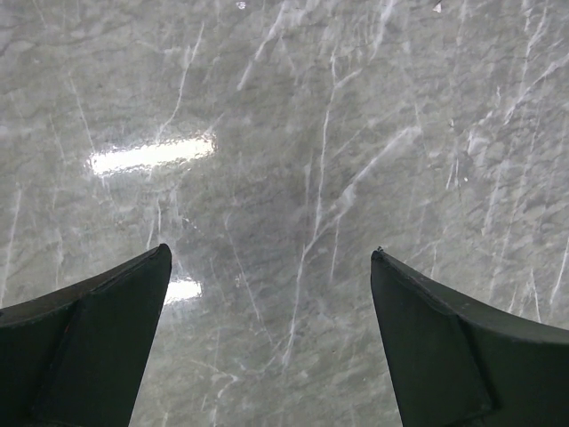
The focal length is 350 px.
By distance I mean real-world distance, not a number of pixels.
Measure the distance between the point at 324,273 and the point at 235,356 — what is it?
0.108 meters

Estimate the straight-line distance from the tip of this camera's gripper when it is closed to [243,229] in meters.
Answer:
0.152

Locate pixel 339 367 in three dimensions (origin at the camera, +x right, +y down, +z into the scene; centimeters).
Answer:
(5.3, 14.5, 33.0)

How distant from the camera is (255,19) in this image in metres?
0.283

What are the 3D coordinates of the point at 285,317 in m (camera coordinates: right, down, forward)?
(0.002, 0.092, 0.314)

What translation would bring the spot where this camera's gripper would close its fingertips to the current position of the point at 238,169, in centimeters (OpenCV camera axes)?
(-3.1, -5.6, 14.3)

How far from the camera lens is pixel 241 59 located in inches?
11.16

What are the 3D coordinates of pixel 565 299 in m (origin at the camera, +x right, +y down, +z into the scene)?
(0.308, 0.091, 0.375)

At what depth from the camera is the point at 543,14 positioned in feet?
1.092

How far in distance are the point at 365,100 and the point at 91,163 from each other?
23.5 cm

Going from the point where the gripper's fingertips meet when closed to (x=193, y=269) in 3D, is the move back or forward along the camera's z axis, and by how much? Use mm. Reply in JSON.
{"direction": "forward", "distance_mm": 145}

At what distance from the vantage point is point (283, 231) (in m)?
0.305

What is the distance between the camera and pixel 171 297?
293 mm

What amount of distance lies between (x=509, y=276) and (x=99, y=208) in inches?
15.59

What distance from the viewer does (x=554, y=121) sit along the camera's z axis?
34.8cm

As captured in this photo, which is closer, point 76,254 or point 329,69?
point 76,254

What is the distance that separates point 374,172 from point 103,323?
0.875 feet

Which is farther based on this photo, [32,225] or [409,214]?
[409,214]

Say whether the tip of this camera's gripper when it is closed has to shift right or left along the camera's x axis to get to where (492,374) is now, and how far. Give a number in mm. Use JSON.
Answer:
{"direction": "right", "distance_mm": 44}

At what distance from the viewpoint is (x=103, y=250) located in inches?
10.97

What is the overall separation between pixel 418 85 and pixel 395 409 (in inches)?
12.44

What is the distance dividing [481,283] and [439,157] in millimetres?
137

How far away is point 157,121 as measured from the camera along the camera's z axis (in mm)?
276

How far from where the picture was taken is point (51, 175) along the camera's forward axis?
26.6cm
